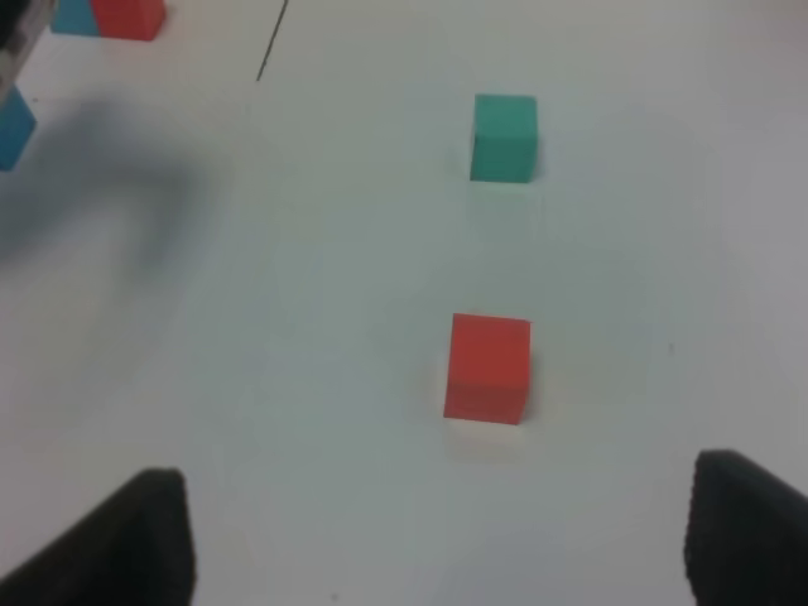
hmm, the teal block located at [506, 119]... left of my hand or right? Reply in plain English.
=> To grasp the teal block located at [506, 119], the jaws have to slide right.
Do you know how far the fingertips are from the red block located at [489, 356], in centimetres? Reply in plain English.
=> From the fingertips, the distance to the red block located at [489, 356] comes to 26.3cm.
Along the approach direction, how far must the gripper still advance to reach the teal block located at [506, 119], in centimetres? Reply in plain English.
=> Looking down the gripper's axis, the fingertips are behind the teal block located at [506, 119] by 40.7cm.
